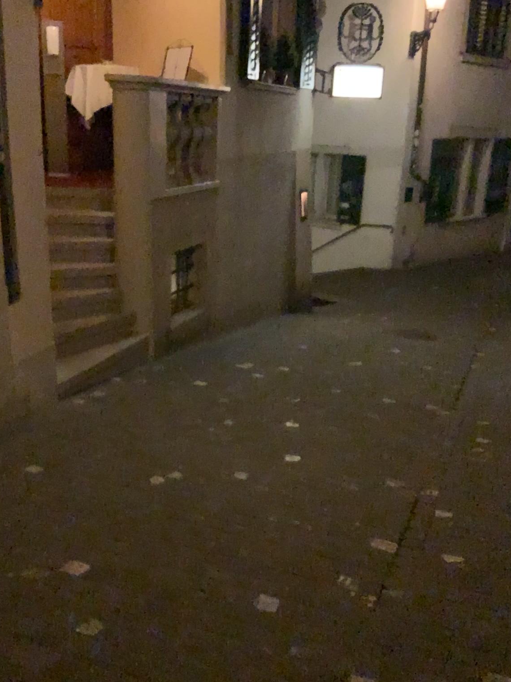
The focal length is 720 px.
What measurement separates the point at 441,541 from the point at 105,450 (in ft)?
6.05

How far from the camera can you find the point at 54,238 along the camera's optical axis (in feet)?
15.3

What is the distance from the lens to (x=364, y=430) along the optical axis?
4858 mm

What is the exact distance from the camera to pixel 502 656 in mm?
2422

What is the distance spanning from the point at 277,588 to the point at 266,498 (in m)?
0.89

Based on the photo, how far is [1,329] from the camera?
411 cm

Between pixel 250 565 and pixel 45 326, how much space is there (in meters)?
2.37

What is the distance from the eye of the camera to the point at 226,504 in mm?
3469

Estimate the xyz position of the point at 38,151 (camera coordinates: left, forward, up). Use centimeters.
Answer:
(130, 427, 113)

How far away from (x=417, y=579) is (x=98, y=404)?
8.44 ft

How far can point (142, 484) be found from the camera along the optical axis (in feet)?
11.7

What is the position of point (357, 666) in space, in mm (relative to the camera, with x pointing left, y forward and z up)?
(-333, 2313, -1059)

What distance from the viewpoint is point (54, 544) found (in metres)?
2.84

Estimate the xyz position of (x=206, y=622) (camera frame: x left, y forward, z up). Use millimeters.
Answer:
(170, 2449, -975)

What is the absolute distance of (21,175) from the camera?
414cm

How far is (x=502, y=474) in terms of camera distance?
4.29m

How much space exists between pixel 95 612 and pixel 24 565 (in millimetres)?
411
